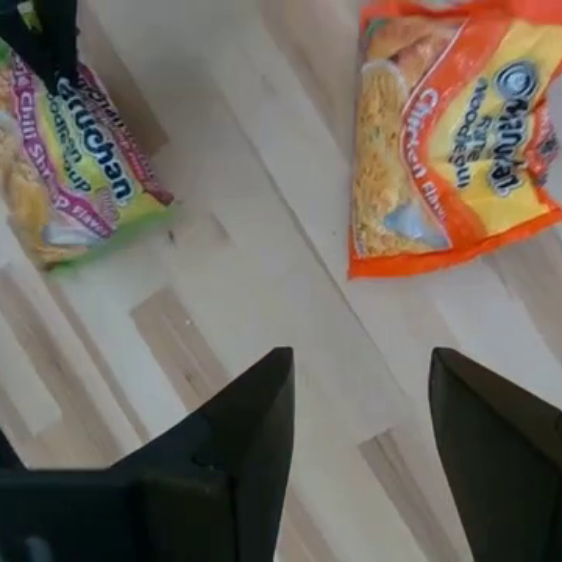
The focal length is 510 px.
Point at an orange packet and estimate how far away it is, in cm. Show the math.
Location: (459, 131)
Edge pixels: (355, 134), (556, 144)
Size in the image = √((556 − 355)² + (144 − 134)²) = 201 px
Physical size ≈ 10.2 cm
Depth = focal length × physical size / size in the image = 510 × 10.2 / 201 = 25.9 cm
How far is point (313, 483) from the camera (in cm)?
33.1
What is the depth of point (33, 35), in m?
0.232
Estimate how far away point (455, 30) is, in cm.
24.5
